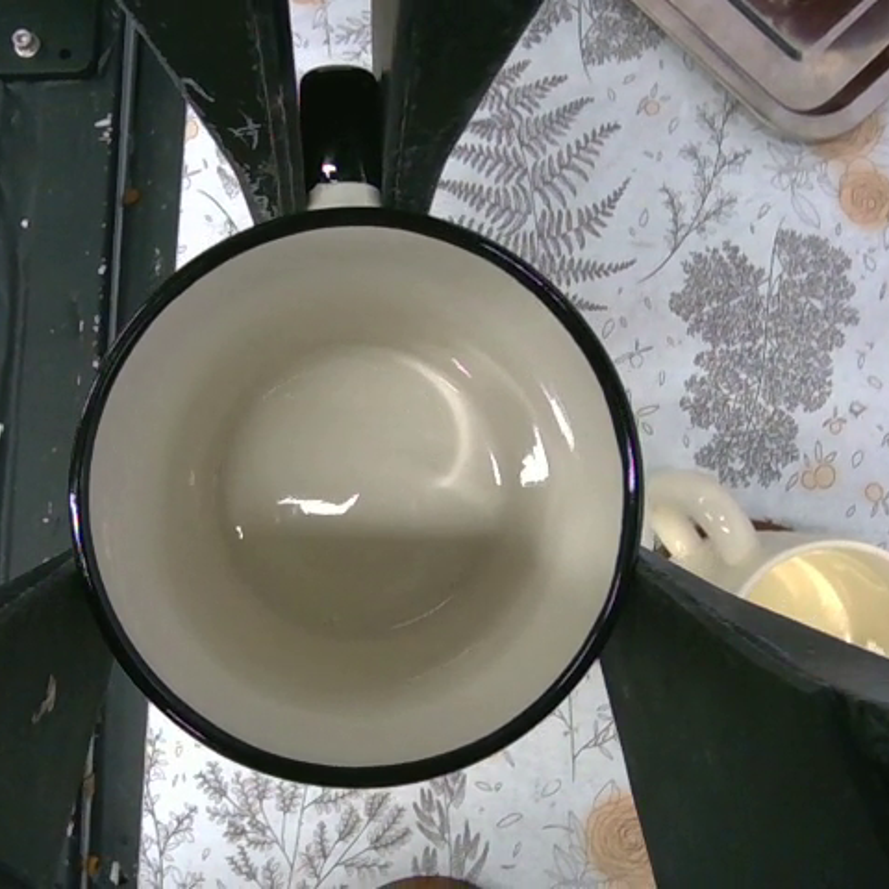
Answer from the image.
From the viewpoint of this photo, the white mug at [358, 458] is 6 inches away.
